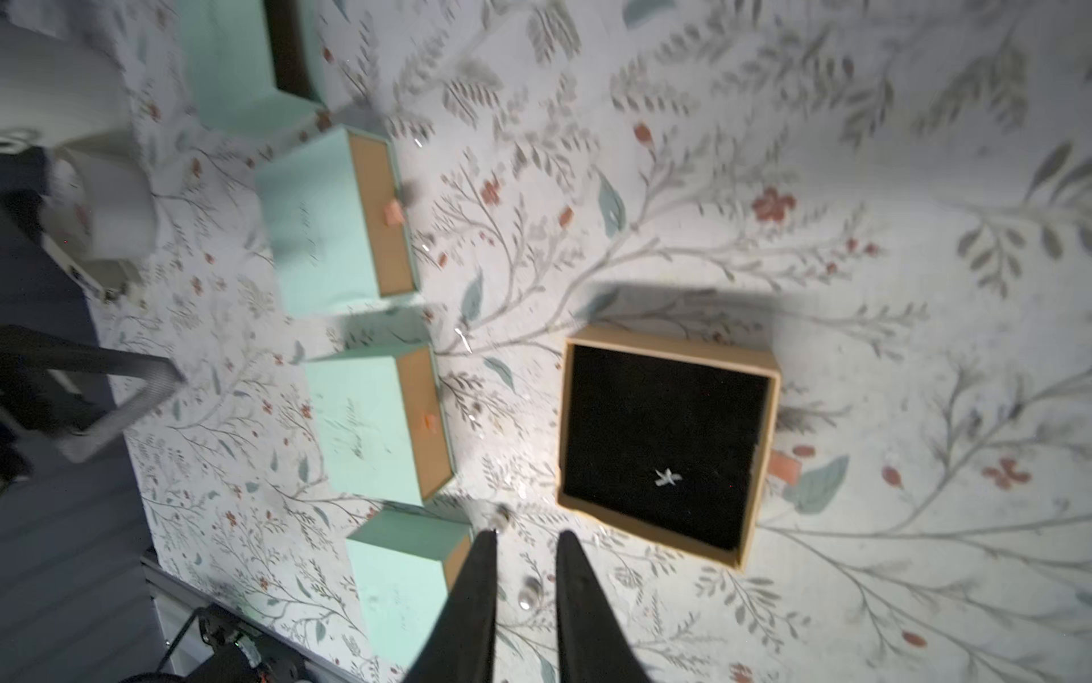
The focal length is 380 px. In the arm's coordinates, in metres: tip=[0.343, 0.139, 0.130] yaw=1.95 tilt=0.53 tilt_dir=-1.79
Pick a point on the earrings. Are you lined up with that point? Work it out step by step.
Earrings: pixel (528, 591)
Spot straight below the gripper: (624, 411)
Error right in the picture ≈ -0.063 m
Error up in the picture ≈ -0.137 m
Picture right, in the arm's axes = (cos(yaw), sin(yaw)) = (cos(1.95), sin(1.95)) = (-0.370, 0.929)
Picture up, in the arm's axes = (-sin(yaw), cos(yaw)) = (-0.929, -0.370)
Move = error right · picture right + error up · picture up = -0.063 · (-0.370, 0.929) + (-0.137) · (-0.929, -0.370) = (0.151, -0.008) m
Goal = tip + move = (0.343, 0.139) + (0.151, -0.008) = (0.494, 0.131) m
Distance to move = √(0.151² + (-0.008)²) = 0.151 m
Lined up (within 0.02 m)? 0.151 ≥ 0.02, so no
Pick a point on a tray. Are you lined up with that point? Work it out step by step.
Tray: pixel (667, 342)
Spot straight below the gripper: (624, 411)
Error right in the picture ≈ 0.017 m
Error up in the picture ≈ 0.032 m
Picture right, in the arm's axes = (cos(yaw), sin(yaw)) = (cos(1.95), sin(1.95)) = (-0.370, 0.929)
Picture up, in the arm's axes = (-sin(yaw), cos(yaw)) = (-0.929, -0.370)
Move = error right · picture right + error up · picture up = 0.017 · (-0.370, 0.929) + 0.032 · (-0.929, -0.370) = (-0.036, 0.004) m
Goal = tip + move = (0.343, 0.139) + (-0.036, 0.004) = (0.307, 0.143) m
Distance to move = √((-0.036)² + 0.004²) = 0.036 m
Lined up (within 0.02 m)? 0.036 ≥ 0.02, so no
